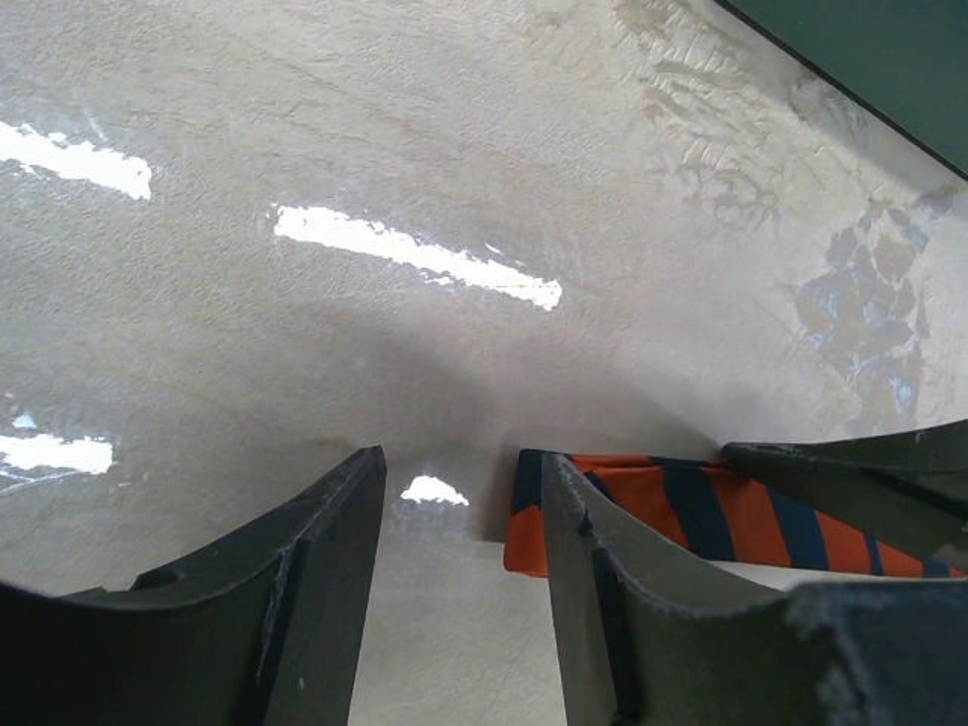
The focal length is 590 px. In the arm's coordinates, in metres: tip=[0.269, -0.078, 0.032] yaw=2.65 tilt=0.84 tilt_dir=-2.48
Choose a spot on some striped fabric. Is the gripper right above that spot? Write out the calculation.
Striped fabric: at (717, 513)
Where the gripper would land: (428, 444)
Gap right in the picture: about 0.105 m
Gap up in the picture: about -0.032 m
Picture right, in the arm's axes = (cos(yaw), sin(yaw)) = (cos(2.65), sin(2.65)) = (-0.882, 0.472)
Picture up, in the arm's axes = (-sin(yaw), cos(yaw)) = (-0.472, -0.882)
Move = gap right * picture right + gap up * picture up = 0.105 * (-0.882, 0.472) + (-0.032) * (-0.472, -0.882) = (-0.078, 0.078) m
Goal = tip + move = (0.269, -0.078) + (-0.078, 0.078) = (0.191, 0.000) m
Length of the move = sqrt((-0.078)^2 + 0.078^2) = 0.110 m
Lined up (within 0.02 m)? 0.110 >= 0.02, so no
